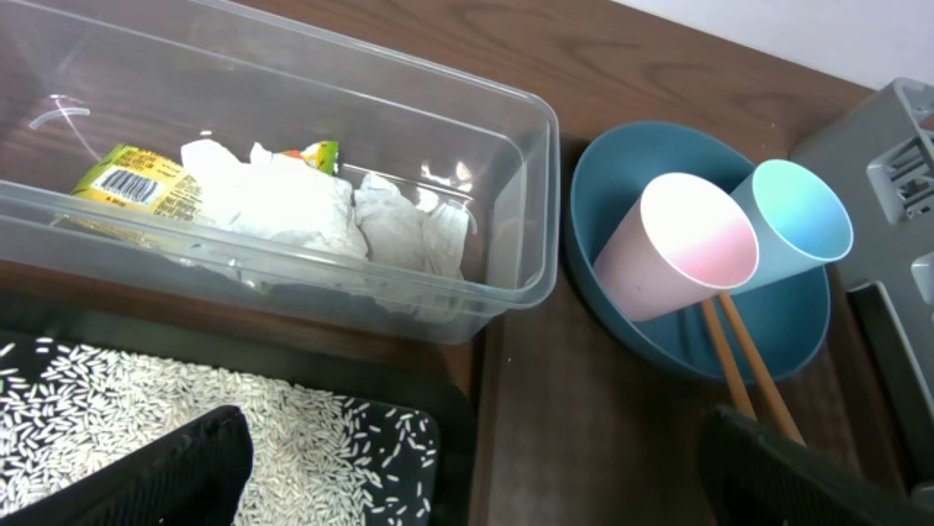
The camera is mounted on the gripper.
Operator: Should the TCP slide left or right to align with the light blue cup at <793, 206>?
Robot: From what I can see, right.
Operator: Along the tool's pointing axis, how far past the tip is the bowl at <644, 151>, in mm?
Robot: 306 millimetres forward.
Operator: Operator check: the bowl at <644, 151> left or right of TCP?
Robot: Confirmed: right.
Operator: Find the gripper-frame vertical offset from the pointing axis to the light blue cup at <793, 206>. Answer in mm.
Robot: You'd move 37 millimetres down.
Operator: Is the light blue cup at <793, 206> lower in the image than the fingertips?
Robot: No.
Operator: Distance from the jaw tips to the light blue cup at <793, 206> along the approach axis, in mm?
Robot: 245 millimetres.
